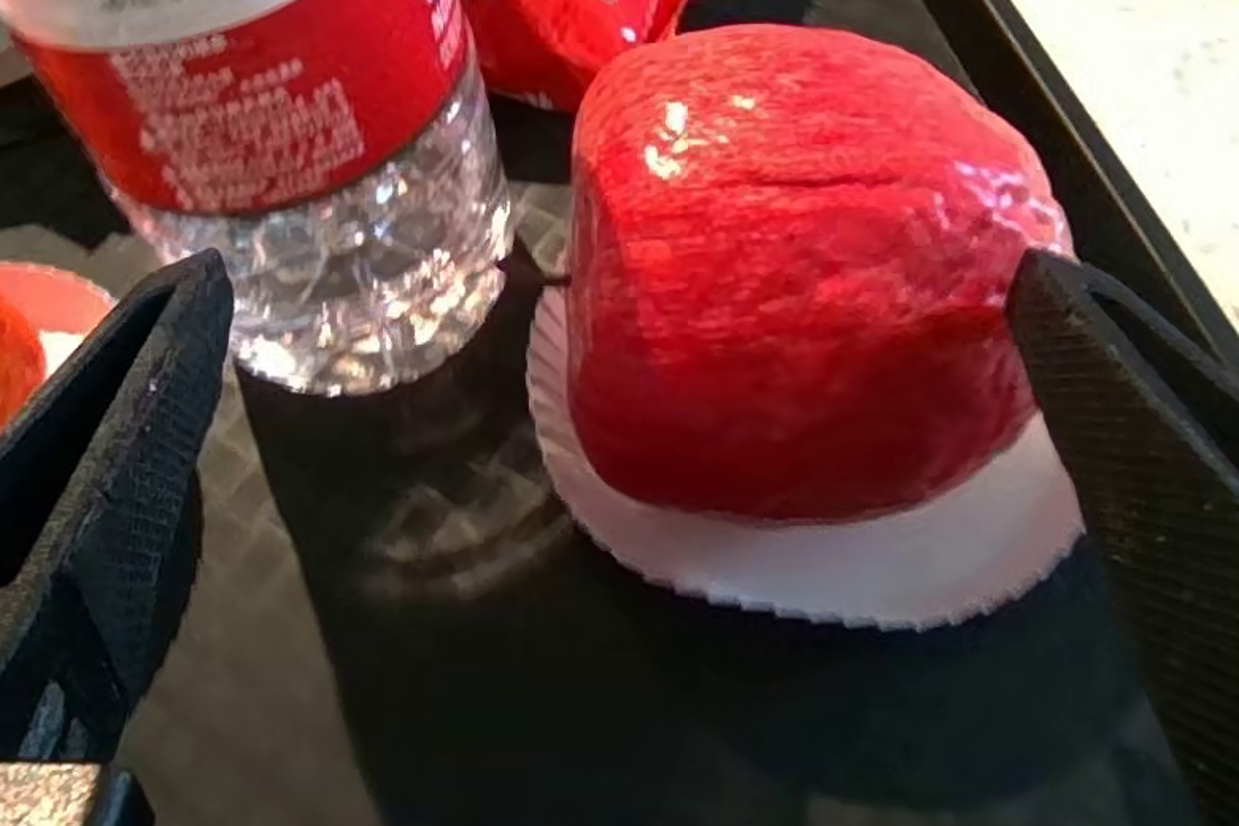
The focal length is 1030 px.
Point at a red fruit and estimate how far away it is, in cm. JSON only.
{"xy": [814, 200], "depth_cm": 13.4}
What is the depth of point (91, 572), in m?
0.08
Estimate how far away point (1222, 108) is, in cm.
22.7
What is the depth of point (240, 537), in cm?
19.7
